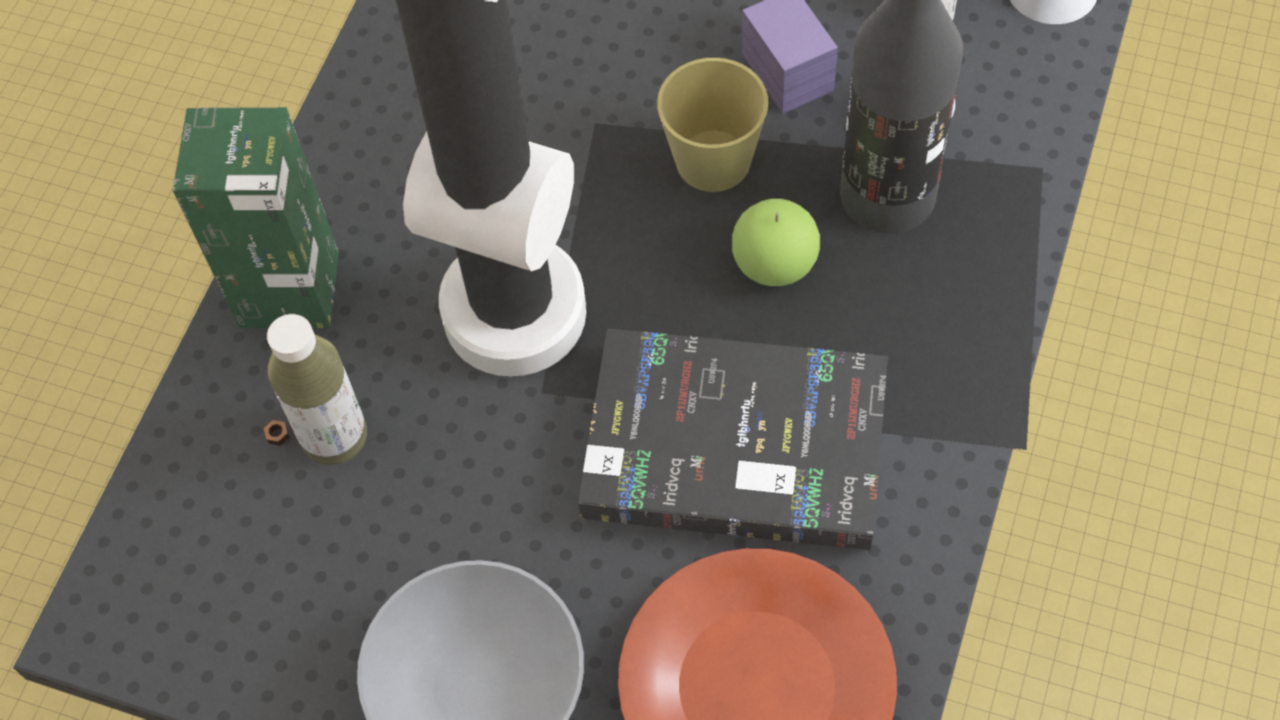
depth from camera for the book at column 736, row 439
Answer: about 1.31 m
what's the real distance pixel column 241, row 521 to the box at column 257, row 214
Answer: about 0.23 m
Let me know the depth of the block at column 789, row 51.
Answer: about 1.44 m
What distance is there between the book at column 736, row 439 and the nut at column 273, row 427?
Answer: about 0.35 m
How far is the box at column 257, row 214 from me, looking through this camera?
Answer: about 1.26 m
depth of pixel column 241, row 521
Answer: about 1.33 m
Please verify whether the lens is less than 0.6 m from the nut at column 273, row 427. (Y/N)
Answer: N
